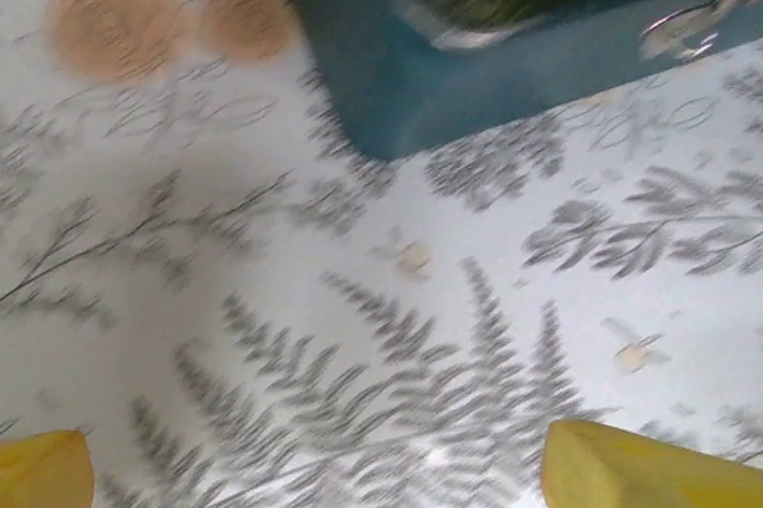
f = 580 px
The depth of the blue box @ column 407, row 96 is 13.0 centimetres.
Aiming the tool tip at the blue box without moving forward requires 2.1 centimetres to the right and 4.5 centimetres up.
